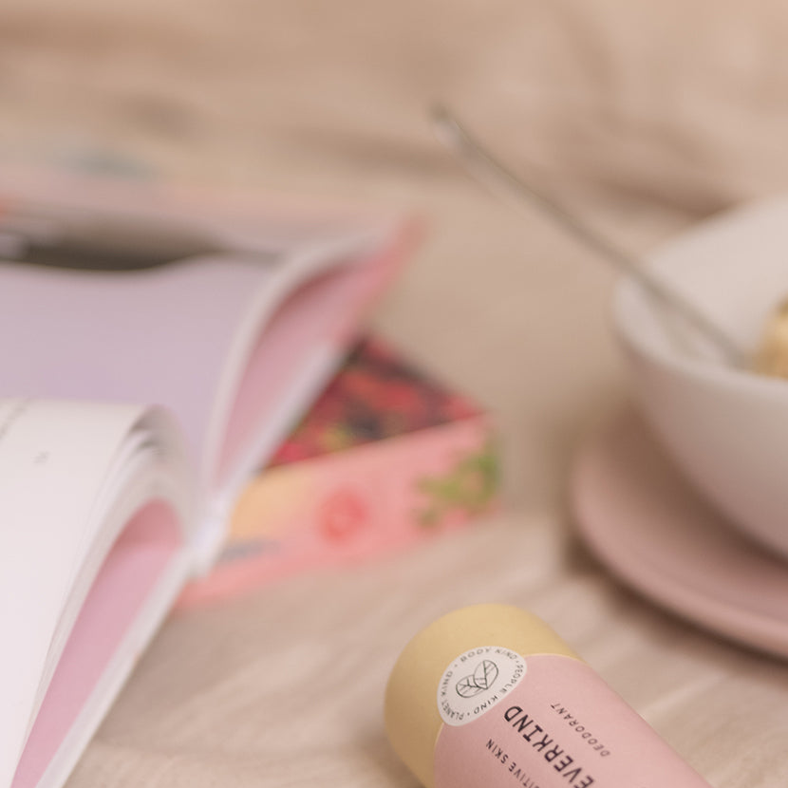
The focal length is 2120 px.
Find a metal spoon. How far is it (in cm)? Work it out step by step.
Pixel: (589, 239)
Edge pixels: (432, 117), (740, 359)
Size in pixels = sqrt((740 - 432)**2 + (359 - 117)**2) = 392 px
True size ~ 10.5 cm
Depth = focal length * true size / size in pixels = 2120 * 10.5 / 392 = 56.8 cm
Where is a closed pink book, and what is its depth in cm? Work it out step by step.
Pixel: (358, 478)
Edge pixels: (180, 601), (475, 403)
Size in pixels = sqrt((475 - 180)**2 + (601 - 403)**2) = 355 px
True size ~ 9.9 cm
Depth = focal length * true size / size in pixels = 2120 * 9.9 / 355 = 59.1 cm
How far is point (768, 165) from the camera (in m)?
0.75
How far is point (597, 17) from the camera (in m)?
0.77
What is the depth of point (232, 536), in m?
0.57
